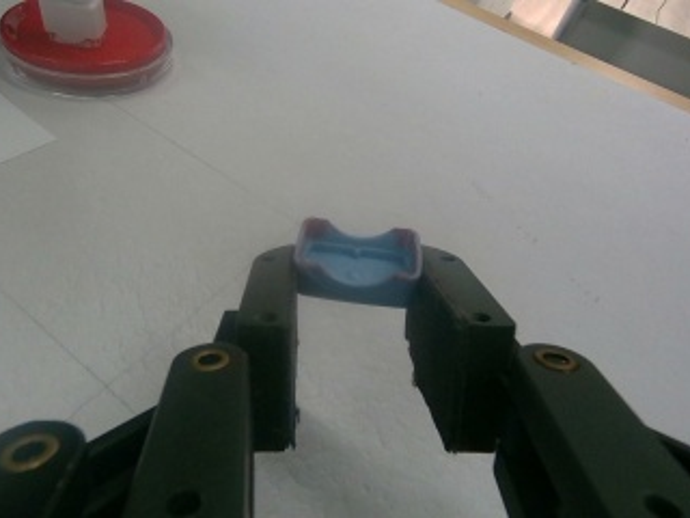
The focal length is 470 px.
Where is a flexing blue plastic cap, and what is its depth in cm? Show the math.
Location: (354, 268)
Endpoints: (293, 255), (420, 270)
Apparent span = √((420 − 293)² + (270 − 255)²) = 128 px
Real span ≈ 2.3 cm
Distance = focal length × real span ÷ apparent span = 470 × 2.3 ÷ 128 = 8.4 cm
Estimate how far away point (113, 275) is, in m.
0.16
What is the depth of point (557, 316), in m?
0.18
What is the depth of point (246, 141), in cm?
21.8
